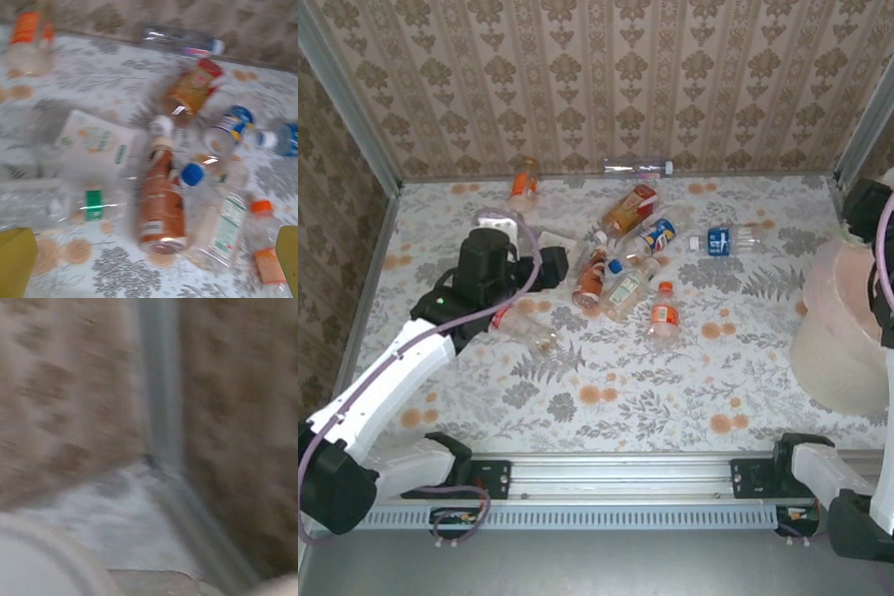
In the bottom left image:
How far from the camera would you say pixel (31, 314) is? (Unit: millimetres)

576 mm

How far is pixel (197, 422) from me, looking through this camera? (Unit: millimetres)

665 mm

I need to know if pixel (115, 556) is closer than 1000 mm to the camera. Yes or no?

yes

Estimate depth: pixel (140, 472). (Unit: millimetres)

751 mm

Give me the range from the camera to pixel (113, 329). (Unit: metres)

0.641 m

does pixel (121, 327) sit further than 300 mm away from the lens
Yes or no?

yes

